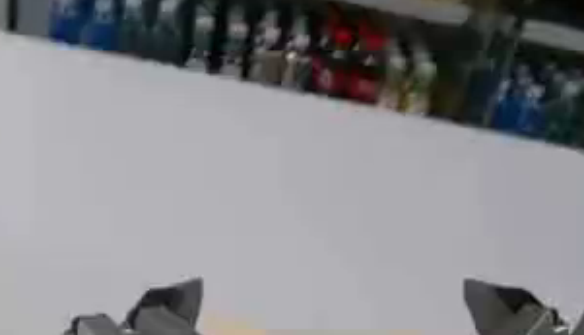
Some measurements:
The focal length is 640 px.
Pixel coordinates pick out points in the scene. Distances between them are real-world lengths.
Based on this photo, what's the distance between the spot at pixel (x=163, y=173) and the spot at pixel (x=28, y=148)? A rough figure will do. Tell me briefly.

About 96 mm apart.

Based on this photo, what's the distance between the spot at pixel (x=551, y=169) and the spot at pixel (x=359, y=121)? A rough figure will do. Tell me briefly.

About 192 mm apart.

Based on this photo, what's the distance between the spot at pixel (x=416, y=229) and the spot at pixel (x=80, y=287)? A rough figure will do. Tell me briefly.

About 242 mm apart.

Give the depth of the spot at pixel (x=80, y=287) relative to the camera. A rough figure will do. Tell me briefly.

Roughly 353 mm from the viewpoint.

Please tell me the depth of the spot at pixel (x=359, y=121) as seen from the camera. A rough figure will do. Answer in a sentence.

I'd say 604 mm.

